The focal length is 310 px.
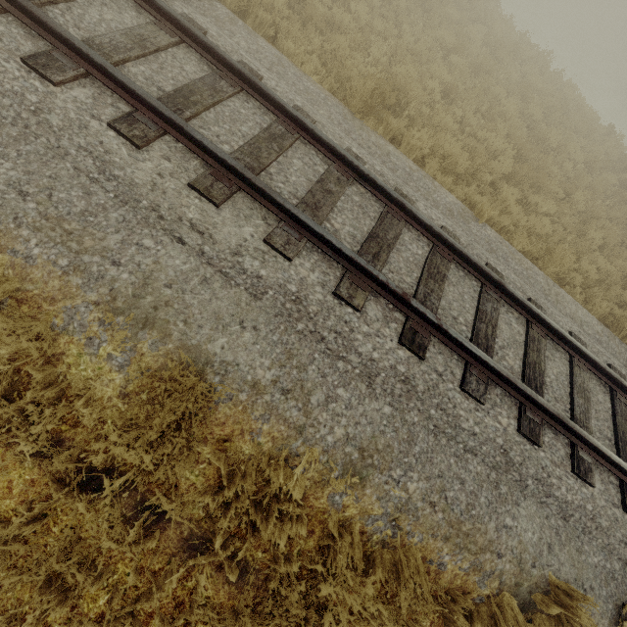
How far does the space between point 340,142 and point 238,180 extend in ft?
7.12

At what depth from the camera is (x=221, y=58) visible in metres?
4.23

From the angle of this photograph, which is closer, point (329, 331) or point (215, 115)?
point (329, 331)

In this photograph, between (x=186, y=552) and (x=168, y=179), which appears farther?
(x=168, y=179)

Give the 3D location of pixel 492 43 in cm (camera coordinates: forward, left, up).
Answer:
(1274, -727, 1097)

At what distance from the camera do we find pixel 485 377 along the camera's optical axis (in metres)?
4.08

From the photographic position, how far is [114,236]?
3.02 meters

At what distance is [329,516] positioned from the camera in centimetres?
318

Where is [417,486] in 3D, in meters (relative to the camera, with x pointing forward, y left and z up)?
(3.33, -1.11, -1.83)

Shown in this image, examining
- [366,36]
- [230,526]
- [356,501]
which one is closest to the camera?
[230,526]

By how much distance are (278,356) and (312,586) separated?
217 cm

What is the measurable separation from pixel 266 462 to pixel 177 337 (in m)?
1.44

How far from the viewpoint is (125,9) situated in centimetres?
412

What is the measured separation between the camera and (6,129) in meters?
3.00

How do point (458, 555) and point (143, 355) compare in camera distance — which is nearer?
point (143, 355)

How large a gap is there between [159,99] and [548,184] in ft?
31.2

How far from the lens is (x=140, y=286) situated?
9.64ft

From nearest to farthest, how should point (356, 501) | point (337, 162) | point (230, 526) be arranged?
point (230, 526), point (356, 501), point (337, 162)

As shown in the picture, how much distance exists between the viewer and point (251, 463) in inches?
117

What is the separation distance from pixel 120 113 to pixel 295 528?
4640 mm

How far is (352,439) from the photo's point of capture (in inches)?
127

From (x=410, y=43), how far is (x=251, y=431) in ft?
36.4

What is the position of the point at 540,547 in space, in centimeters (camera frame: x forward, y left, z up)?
(365, -264, -272)
